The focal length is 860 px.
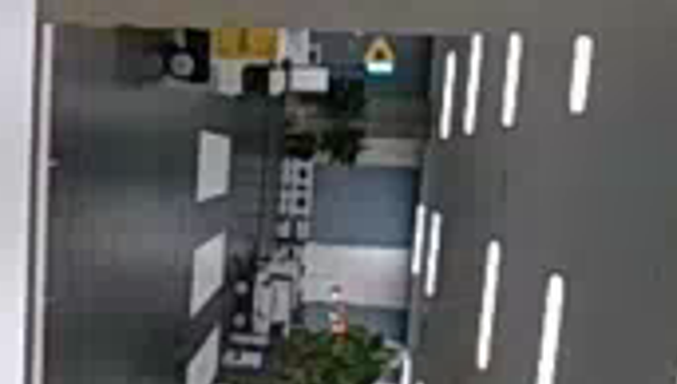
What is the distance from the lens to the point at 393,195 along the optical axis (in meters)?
9.30

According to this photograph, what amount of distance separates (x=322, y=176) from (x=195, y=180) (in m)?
2.83

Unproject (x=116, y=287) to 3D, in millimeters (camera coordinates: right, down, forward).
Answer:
(-1118, 475, 4196)

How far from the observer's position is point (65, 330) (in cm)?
335.9

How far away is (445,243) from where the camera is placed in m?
9.55

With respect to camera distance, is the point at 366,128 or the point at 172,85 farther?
the point at 366,128

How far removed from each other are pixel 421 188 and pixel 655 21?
6.76 m

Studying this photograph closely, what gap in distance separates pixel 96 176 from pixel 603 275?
332.1cm

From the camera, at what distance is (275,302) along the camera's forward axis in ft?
29.73

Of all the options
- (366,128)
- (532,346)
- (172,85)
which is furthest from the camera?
(366,128)

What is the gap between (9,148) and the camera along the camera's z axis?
0.52 meters

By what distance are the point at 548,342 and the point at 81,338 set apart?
3.92 metres

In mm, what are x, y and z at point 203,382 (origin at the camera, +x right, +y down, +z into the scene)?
(-1207, 1702, 7510)

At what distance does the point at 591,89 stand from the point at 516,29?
3.69m

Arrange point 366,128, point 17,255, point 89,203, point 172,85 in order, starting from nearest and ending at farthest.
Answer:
point 17,255
point 89,203
point 172,85
point 366,128

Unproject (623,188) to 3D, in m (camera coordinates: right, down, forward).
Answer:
(1.625, -0.004, 5.439)

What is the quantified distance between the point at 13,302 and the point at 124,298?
400.3cm

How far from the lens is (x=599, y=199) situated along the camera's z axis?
5855 mm

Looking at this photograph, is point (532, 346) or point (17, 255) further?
point (532, 346)

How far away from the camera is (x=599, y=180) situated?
19.358 feet

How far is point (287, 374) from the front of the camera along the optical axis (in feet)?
28.47

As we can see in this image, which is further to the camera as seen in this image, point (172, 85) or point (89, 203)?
point (172, 85)

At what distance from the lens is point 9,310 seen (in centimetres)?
53.2
